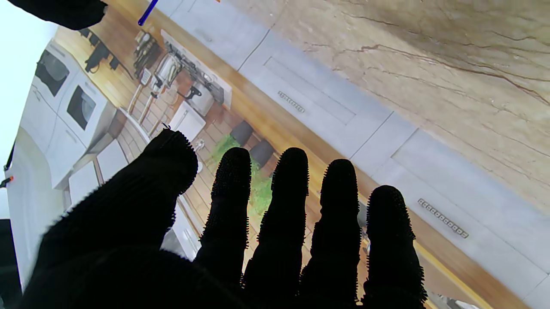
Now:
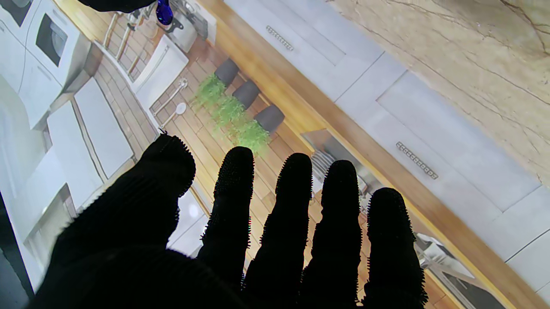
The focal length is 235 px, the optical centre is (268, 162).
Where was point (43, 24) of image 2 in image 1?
[75, 94]
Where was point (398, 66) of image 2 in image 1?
[409, 124]
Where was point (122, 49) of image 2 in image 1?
[145, 114]
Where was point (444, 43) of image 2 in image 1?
[456, 111]
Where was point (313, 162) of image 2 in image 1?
hidden
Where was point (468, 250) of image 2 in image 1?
out of view
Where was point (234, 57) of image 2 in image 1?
[249, 119]
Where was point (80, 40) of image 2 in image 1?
[107, 107]
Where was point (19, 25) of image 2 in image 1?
[54, 95]
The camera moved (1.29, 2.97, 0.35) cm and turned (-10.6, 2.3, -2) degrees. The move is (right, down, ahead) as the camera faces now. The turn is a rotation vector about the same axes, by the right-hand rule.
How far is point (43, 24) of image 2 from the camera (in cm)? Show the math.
In image 1: (75, 94)
Lens distortion: too large to triangulate
Estimated depth: about 76.1 cm
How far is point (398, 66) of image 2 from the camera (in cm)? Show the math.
In image 1: (409, 124)
Lens distortion: small
With the camera's turn undone = (409, 124) rotated by (10.6, -2.3, 2) degrees = (405, 84)
Disparity in y = 84 - 66 = 18 px
Pixels from centre = 84 - 162 = -78 px
Depth = (focal length * move down - pixels from centre * move ahead) / disparity = (235 * 2.97 - (-78) * 0.35) / 18 = (697.95 - (-27.3)) / 18 = 725.25 / 18 = 40.3 cm
